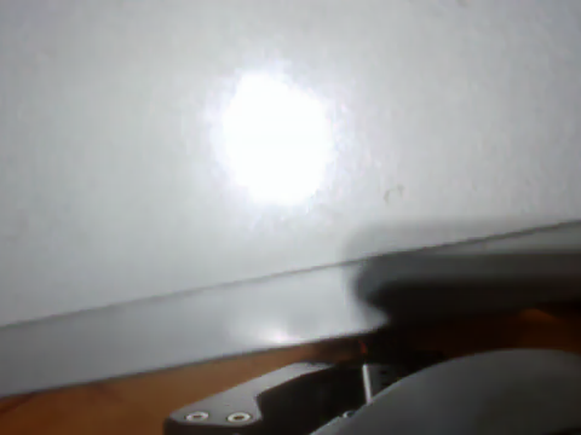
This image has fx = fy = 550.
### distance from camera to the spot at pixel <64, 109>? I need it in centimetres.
Around 20.0 cm

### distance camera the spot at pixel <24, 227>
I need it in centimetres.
Around 20.1 cm

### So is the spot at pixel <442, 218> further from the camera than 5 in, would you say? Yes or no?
Yes

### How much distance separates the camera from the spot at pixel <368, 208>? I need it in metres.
Around 0.193 m

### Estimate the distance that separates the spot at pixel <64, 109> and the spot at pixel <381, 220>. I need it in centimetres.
Around 12.2 cm

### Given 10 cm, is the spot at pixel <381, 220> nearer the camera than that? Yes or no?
No

